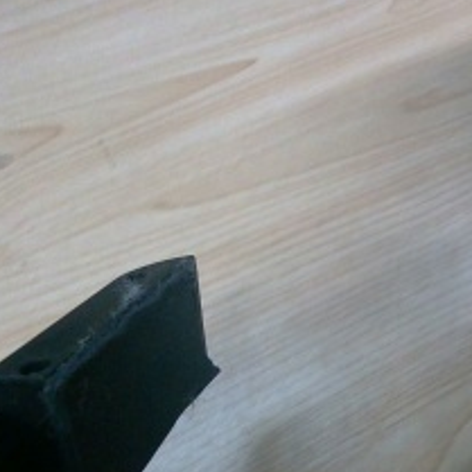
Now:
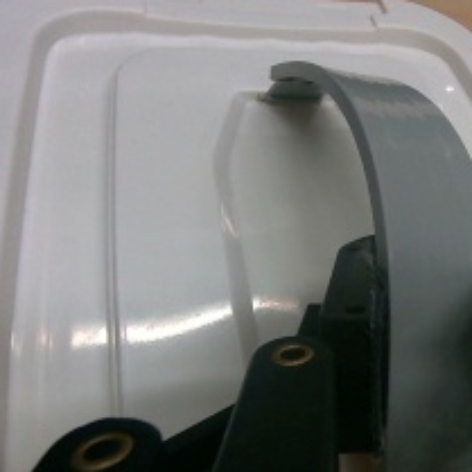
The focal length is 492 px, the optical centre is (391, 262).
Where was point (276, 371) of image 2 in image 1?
on the gripper
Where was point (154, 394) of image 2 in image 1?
out of view
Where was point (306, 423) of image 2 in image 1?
on the gripper
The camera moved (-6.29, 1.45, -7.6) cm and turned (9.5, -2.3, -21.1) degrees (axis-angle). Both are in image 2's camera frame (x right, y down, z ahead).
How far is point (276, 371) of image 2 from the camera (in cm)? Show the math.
Match in image 1: it moves with the camera, so can't triangulate
Estimated depth ≈ 6.8 cm
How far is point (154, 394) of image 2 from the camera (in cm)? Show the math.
Match in image 1: out of view, so can't triangulate
Estimated depth ≈ 11.7 cm
